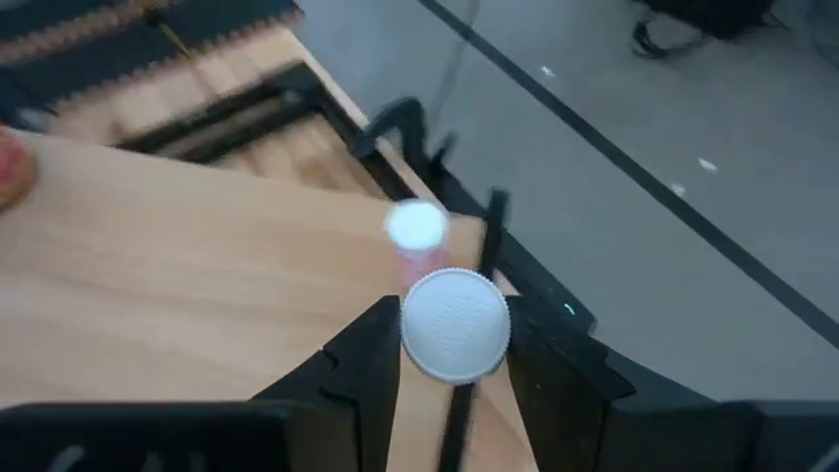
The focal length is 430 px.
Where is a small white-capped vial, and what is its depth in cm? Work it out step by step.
Pixel: (454, 325)
Edge pixels: (455, 268), (455, 384)
Span in pixels = 384 - 268 = 116 px
Actual span ≈ 2.6 cm
Distance = focal length × actual span / span in pixels = 430 × 2.6 / 116 = 9.6 cm
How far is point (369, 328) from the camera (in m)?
0.09
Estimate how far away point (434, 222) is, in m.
0.19
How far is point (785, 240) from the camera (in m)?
1.34
